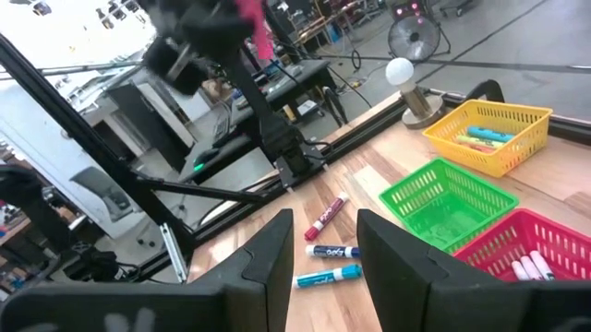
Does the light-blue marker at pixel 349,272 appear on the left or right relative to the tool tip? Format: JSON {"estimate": "right"}
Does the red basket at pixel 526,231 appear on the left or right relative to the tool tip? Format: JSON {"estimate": "right"}
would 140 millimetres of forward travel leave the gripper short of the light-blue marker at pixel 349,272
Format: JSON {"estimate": true}
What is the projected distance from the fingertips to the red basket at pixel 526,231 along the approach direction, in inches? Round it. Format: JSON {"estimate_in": 7}
